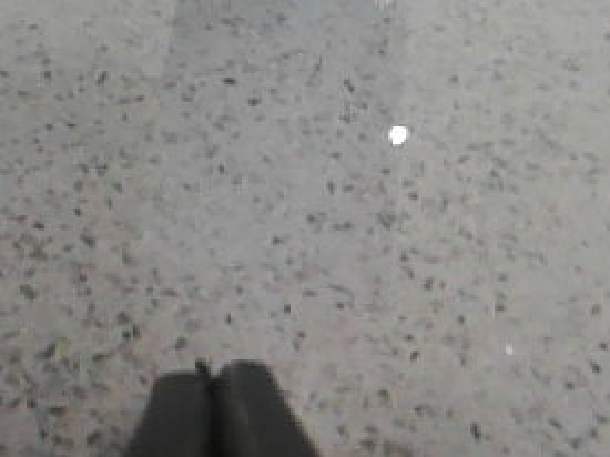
Prompt: how far away is the point at 14,127 from the camera in this shot
No need to be exact. Use a full sentence.
Response: The picture puts the point at 14,127 at a depth of 20 cm.

Prompt: the depth at the point at 83,287? No need to be exact. Use a full sentence.
Response: From the lens, the point at 83,287 is about 17 cm away.

Prompt: Depth of the point at 240,285 from the viewer? No need to be exact. Use a full sentence.
Response: The camera is separated from the point at 240,285 by 18 cm.

Prompt: Depth of the point at 333,116 from the viewer? No need to be exact. Use a full sentence.
Response: The camera is separated from the point at 333,116 by 22 cm.

Prompt: What distance is the point at 302,38 from the camera at? No need to be exact. Use a full sentence.
Response: From where the picture was taken, the point at 302,38 is about 24 cm away.

